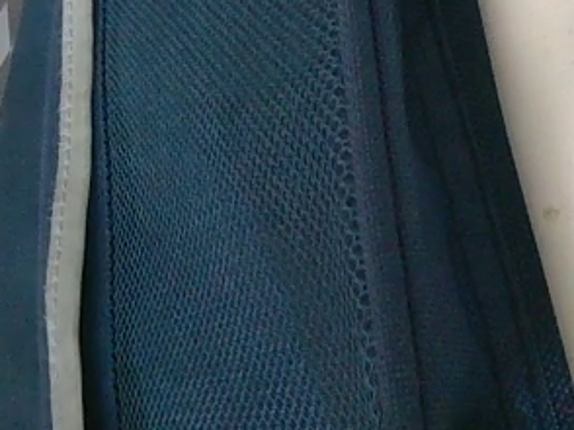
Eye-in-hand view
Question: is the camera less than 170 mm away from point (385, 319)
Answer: yep

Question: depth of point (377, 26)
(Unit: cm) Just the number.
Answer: 10

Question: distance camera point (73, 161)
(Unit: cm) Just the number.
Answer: 16

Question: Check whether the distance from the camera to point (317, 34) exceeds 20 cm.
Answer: nope

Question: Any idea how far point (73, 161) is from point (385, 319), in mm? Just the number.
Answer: 89

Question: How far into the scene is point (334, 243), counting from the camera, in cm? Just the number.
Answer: 10

